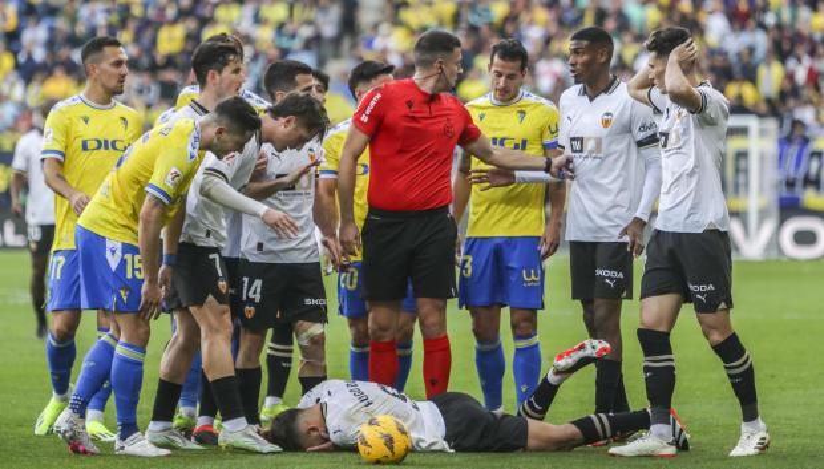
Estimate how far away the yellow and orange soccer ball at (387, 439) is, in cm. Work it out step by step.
Endpoints: (356, 442), (411, 442)
Actual size ≈ 30.4 cm
Size in the image = 411 − 356 = 55 px
Focal length ≈ 3050 px
Depth = focal length × actual size / size in the image = 3050 × 30.4 / 55 = 1685.8 cm
